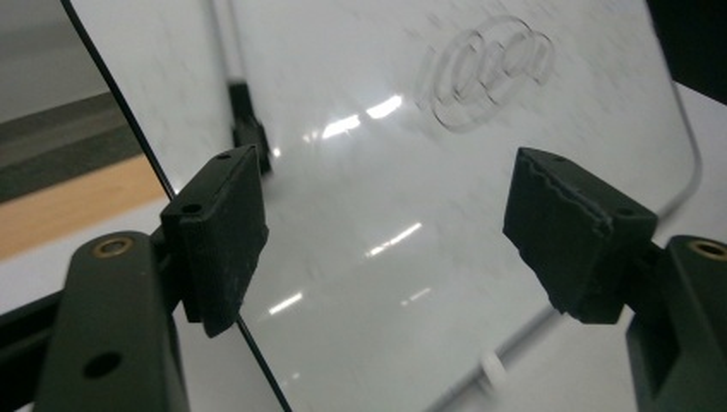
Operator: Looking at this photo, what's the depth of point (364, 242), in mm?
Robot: About 204 mm
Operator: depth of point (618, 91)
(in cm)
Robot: About 29.5 cm
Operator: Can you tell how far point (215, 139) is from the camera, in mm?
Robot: About 178 mm
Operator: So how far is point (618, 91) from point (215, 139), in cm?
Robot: About 30.4 cm
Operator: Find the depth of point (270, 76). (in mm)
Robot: About 190 mm
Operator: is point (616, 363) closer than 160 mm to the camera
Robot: No
